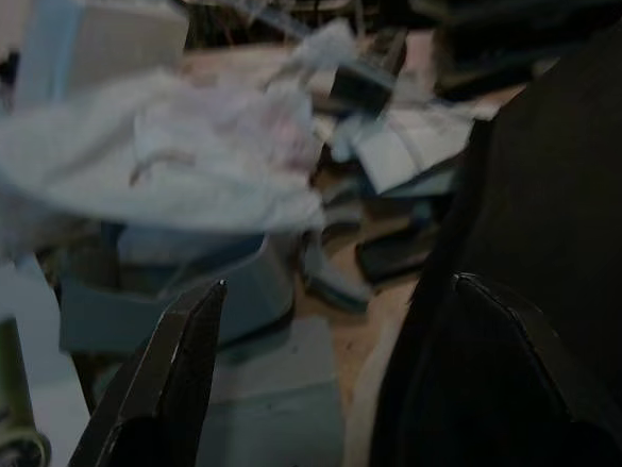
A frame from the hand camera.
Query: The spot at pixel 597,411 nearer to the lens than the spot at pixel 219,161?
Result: yes
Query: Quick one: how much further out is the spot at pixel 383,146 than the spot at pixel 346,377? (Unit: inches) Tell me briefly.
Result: Looks like 4 in.
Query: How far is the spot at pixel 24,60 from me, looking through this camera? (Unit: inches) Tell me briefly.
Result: Roughly 9 in from the viewpoint.
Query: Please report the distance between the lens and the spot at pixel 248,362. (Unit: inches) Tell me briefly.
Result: 8 in from the camera.
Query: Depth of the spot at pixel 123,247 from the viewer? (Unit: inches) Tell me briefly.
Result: The spot at pixel 123,247 sits about 8 in away.
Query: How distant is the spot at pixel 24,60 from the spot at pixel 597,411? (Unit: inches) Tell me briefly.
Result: About 11 in.
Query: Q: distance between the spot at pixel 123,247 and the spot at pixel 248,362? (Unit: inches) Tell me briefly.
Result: Approximately 3 in.
